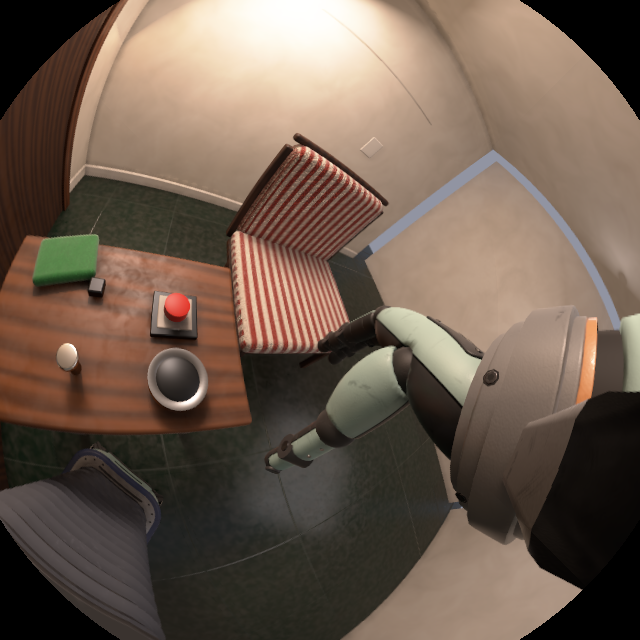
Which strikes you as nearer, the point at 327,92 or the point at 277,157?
the point at 277,157

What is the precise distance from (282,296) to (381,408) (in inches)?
42.26

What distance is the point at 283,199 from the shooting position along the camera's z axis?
1.017 metres

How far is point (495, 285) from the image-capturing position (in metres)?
2.059

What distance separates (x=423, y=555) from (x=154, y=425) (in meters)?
2.858

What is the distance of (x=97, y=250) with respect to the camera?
300 millimetres

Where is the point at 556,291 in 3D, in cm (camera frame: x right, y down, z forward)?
(256.4, -30.9, 148.7)

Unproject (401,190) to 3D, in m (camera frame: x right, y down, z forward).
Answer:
(0.953, -1.514, 2.242)

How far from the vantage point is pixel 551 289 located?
1535 mm

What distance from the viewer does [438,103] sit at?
1.211 meters

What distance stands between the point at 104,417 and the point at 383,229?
318.8cm

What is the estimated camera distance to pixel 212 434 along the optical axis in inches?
38.83

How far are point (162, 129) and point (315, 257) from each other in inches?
64.04

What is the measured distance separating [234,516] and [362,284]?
283.6 cm

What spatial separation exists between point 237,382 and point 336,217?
110.0 centimetres

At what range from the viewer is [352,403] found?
77 mm

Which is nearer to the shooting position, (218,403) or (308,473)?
(218,403)

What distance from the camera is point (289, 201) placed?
3.407 ft

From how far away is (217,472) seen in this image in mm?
891

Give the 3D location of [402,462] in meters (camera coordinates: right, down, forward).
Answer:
(0.808, 1.395, 1.821)

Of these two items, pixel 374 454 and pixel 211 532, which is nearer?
pixel 211 532

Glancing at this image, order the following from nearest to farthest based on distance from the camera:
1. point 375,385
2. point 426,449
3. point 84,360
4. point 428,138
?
point 375,385 → point 84,360 → point 428,138 → point 426,449

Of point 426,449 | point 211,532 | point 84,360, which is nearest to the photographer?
point 84,360
